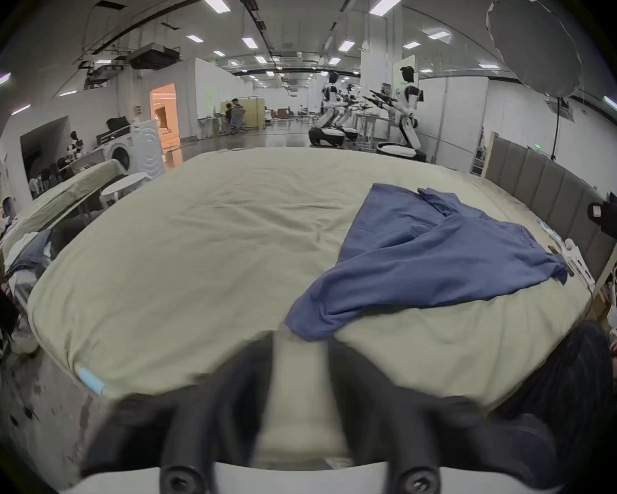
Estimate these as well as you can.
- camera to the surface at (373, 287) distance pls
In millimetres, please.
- Close to 215 mm.
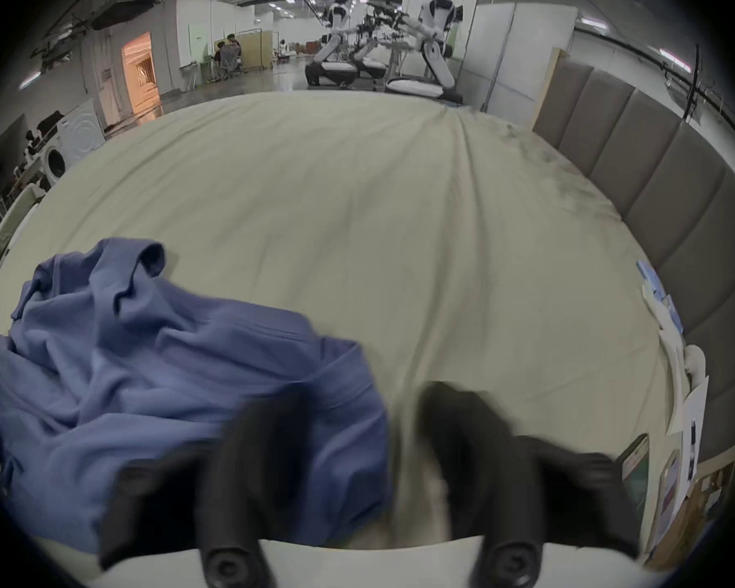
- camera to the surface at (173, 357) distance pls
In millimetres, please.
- Close to 88 mm.
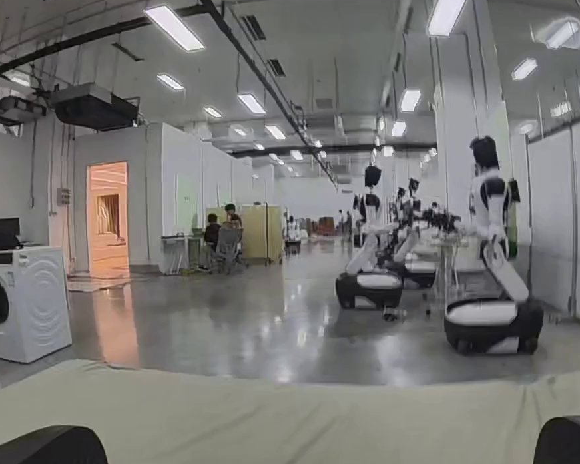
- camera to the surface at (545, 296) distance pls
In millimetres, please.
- Close to 3405 mm.
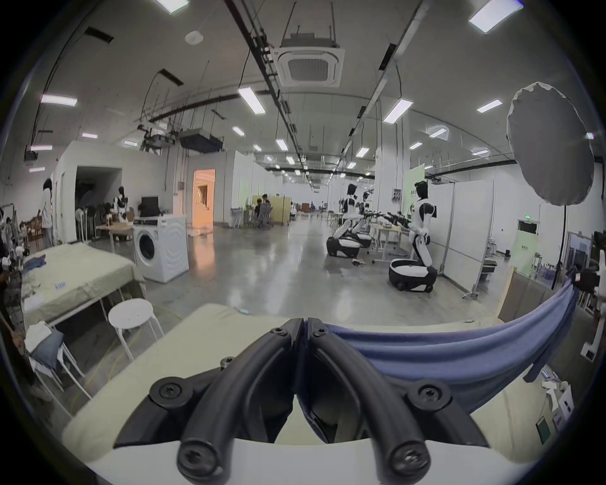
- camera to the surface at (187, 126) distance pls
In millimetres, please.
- Close to 5338 mm.
